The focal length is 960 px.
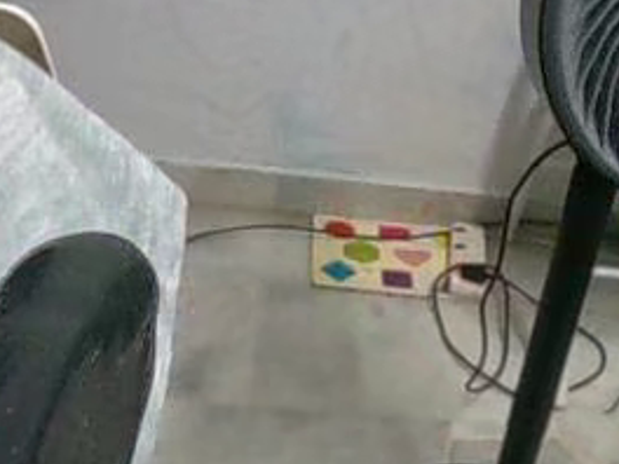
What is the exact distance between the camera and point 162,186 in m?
0.35

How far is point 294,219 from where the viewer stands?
4.839ft

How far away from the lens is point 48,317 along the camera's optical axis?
0.08 metres

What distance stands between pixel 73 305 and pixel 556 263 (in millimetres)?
734

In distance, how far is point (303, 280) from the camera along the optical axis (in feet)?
4.46

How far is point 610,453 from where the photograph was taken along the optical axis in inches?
45.04

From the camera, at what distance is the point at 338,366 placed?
48.16 inches

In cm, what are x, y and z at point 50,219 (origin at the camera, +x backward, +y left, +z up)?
(-27.1, 7.2, 0.3)

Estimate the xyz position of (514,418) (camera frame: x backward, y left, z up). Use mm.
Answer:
(-870, -189, -172)

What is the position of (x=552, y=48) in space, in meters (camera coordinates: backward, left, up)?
(-0.577, -0.149, 0.112)

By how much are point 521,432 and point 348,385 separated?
362 millimetres

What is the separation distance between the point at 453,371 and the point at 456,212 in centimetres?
34.1

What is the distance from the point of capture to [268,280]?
1.35m

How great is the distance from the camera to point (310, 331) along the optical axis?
127.2cm

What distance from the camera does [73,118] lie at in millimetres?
321
